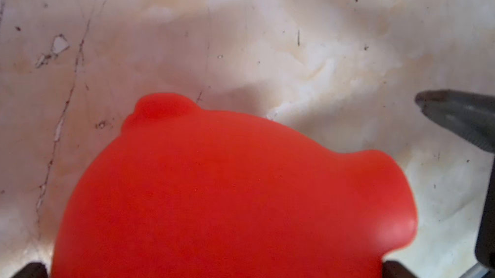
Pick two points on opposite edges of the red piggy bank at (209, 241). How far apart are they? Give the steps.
Actual size ≈ 9.4 cm
Endpoints: (56, 241), (410, 241)
Apparent size = 410 - 56 = 354 px
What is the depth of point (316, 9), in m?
0.186
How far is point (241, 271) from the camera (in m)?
0.074
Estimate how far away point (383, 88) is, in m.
0.214
